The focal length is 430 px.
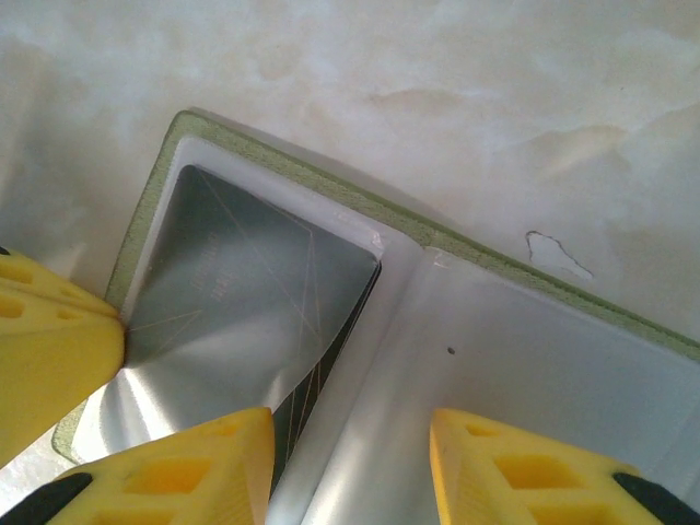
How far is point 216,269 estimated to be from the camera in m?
0.111

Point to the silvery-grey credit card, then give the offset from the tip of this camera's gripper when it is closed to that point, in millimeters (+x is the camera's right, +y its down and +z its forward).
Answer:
(241, 296), offset (-28, -28, 17)

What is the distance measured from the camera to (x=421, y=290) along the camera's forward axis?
0.103 metres

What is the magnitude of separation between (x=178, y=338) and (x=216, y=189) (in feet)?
0.133

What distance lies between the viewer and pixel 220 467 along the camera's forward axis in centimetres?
6.6

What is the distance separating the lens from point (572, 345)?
9.8 centimetres

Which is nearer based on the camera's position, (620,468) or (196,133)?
(620,468)

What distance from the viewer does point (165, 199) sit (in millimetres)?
117

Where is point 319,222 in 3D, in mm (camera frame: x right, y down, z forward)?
(-7, -11, 107)

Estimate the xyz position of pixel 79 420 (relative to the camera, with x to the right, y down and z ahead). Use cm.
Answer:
(-8.0, 4.5, 12.5)

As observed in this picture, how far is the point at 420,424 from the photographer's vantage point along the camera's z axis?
4.12 inches

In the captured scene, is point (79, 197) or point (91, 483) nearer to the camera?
point (91, 483)

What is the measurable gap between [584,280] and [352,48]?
0.078 meters

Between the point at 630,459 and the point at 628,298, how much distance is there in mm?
37

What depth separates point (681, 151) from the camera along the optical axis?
3.62 inches

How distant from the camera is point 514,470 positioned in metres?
0.072

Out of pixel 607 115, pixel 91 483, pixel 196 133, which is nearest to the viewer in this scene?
pixel 91 483

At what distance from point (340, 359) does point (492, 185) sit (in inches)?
2.18
